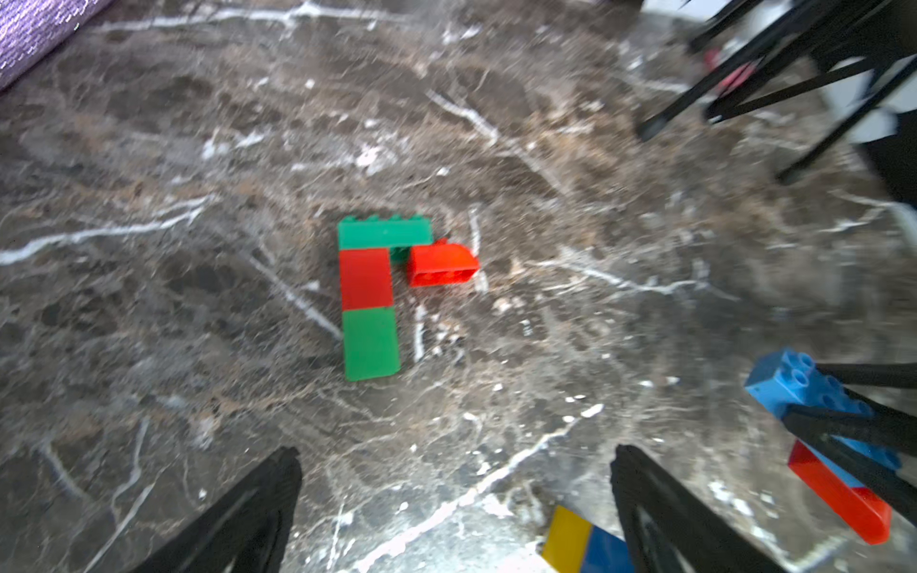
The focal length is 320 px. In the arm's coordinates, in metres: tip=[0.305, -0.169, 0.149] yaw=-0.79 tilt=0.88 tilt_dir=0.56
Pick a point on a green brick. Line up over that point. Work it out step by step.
Green brick: at (370, 333)
Going straight down, the gripper lands at: (400, 436)
Error right in the picture: about -0.025 m
Error up in the picture: about 0.056 m
Picture right, in the arm's axes = (cos(yaw), sin(yaw)) = (cos(-0.79), sin(-0.79)) = (0.704, -0.710)
Picture up, in the arm's axes = (-sin(yaw), cos(yaw)) = (0.710, 0.704)
Move = error right * picture right + error up * picture up = -0.025 * (0.704, -0.710) + 0.056 * (0.710, 0.704) = (0.022, 0.057) m
New position = tip + move = (0.305, -0.169) + (0.022, 0.057) = (0.327, -0.112) m
Length of the move = sqrt(0.022^2 + 0.057^2) = 0.061 m
Lined up to begin with (within 0.02 m)? 0.061 >= 0.02, so no
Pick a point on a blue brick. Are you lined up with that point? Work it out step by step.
Blue brick: at (784, 380)
Going straight down, the gripper lands at: (400, 436)
Error right in the picture: about 0.202 m
Error up in the picture: about 0.028 m
Picture right, in the arm's axes = (cos(yaw), sin(yaw)) = (cos(-0.79), sin(-0.79)) = (0.704, -0.710)
Picture up, in the arm's axes = (-sin(yaw), cos(yaw)) = (0.710, 0.704)
Move = error right * picture right + error up * picture up = 0.202 * (0.704, -0.710) + 0.028 * (0.710, 0.704) = (0.162, -0.124) m
New position = tip + move = (0.305, -0.169) + (0.162, -0.124) = (0.467, -0.293) m
Length of the move = sqrt(0.162^2 + (-0.124)^2) = 0.204 m
Lined up (within 0.02 m)? 0.204 >= 0.02, so no
